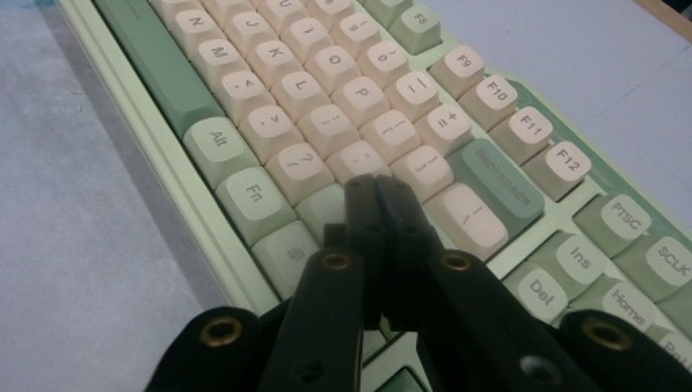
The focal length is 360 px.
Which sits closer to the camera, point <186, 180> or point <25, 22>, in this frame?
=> Point <186, 180>, it seems.
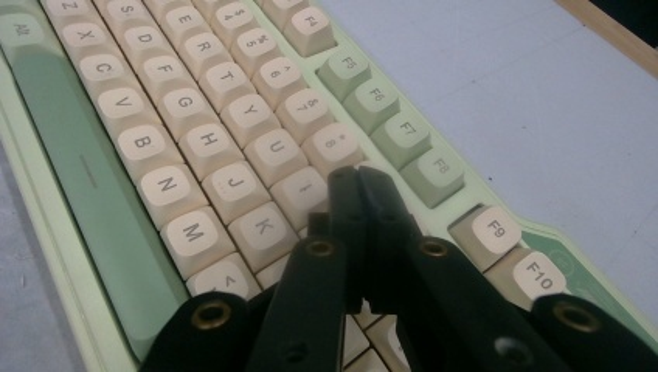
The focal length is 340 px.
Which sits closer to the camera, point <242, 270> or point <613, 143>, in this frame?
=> Point <242, 270>, it seems.
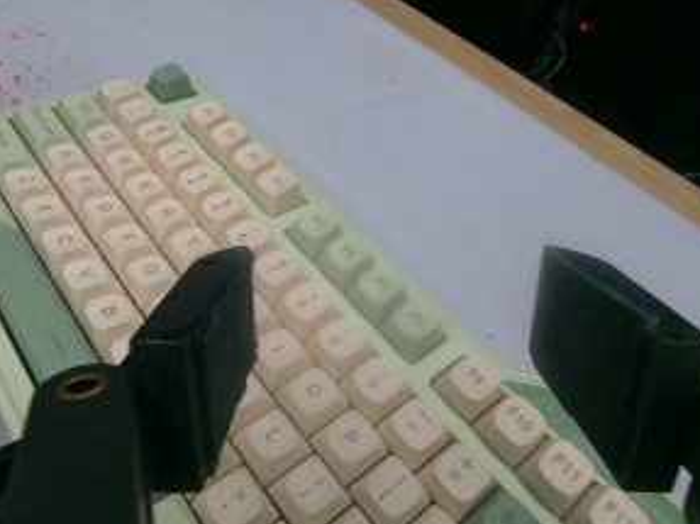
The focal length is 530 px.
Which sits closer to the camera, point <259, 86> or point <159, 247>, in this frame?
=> Point <159, 247>, it seems.
